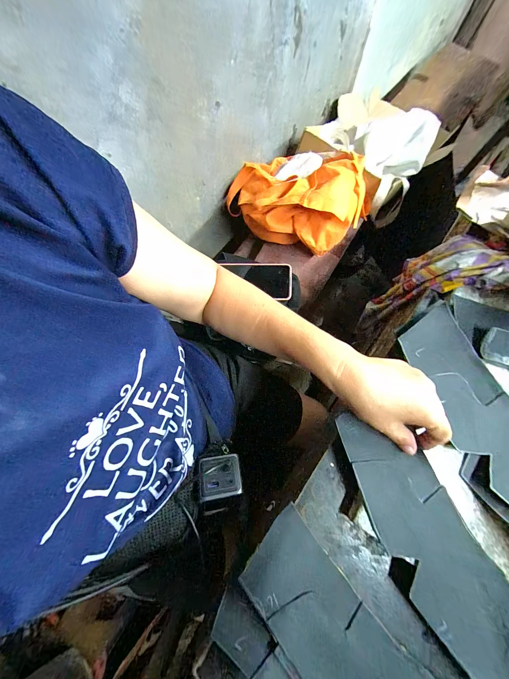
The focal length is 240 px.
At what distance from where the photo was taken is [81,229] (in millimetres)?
152

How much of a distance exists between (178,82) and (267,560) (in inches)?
25.56

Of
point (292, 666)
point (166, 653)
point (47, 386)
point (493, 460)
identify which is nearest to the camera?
point (47, 386)

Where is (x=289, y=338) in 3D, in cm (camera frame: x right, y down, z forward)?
(3.8, -0.1, 26.3)

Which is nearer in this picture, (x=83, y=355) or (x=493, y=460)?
(x=83, y=355)

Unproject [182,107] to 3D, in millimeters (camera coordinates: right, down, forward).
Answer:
(-121, -391, 406)

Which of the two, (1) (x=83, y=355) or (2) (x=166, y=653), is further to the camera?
(2) (x=166, y=653)

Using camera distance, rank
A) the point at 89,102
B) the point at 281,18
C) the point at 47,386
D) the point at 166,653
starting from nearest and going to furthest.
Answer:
the point at 47,386 < the point at 89,102 < the point at 281,18 < the point at 166,653

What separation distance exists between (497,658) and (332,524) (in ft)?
0.517

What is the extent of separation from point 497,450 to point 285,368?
0.338 m

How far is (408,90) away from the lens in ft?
2.881

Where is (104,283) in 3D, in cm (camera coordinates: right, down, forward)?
(-11.0, -4.1, 17.6)

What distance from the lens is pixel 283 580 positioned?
9.18 inches

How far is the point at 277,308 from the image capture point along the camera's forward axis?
0.291 m

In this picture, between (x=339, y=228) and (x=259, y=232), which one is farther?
(x=259, y=232)

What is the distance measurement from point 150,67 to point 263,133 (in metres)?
0.329

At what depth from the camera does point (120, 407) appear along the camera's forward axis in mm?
194

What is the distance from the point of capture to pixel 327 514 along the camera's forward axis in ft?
0.878

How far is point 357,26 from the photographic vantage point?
0.586 m

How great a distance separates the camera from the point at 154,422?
0.749 feet

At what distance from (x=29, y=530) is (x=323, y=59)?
98.1cm

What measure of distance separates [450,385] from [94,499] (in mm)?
375

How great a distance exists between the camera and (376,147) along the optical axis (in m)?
0.613
